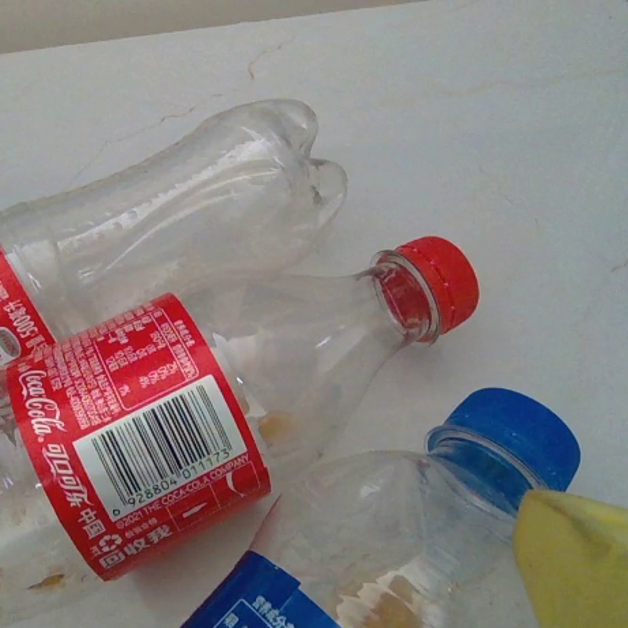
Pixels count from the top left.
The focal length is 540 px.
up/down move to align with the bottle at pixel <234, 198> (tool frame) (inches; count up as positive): 1
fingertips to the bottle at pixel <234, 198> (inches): 5
